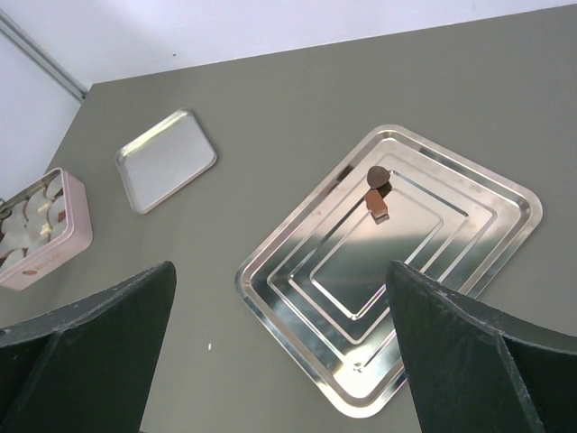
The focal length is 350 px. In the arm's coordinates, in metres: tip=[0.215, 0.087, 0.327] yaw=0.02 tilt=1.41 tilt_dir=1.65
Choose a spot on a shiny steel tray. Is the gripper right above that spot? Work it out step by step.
Shiny steel tray: at (311, 283)
Where the gripper would land: (369, 367)
Gap right in the picture ≈ -0.065 m
Gap up in the picture ≈ 0.108 m
Picture right, in the arm's axes = (cos(yaw), sin(yaw)) = (cos(0.02), sin(0.02)) = (1.000, 0.020)
Picture up, in the arm's axes = (-sin(yaw), cos(yaw)) = (-0.020, 1.000)
Move = gap right × picture right + gap up × picture up = -0.065 × (1.000, 0.020) + 0.108 × (-0.020, 1.000) = (-0.067, 0.107) m
New position = tip + move = (0.215, 0.087) + (-0.067, 0.107) = (0.148, 0.194) m
Length of the move = √((-0.067)² + 0.107²) = 0.126 m
Lined up (within 0.02 m)? 0.126 ≥ 0.02, so no
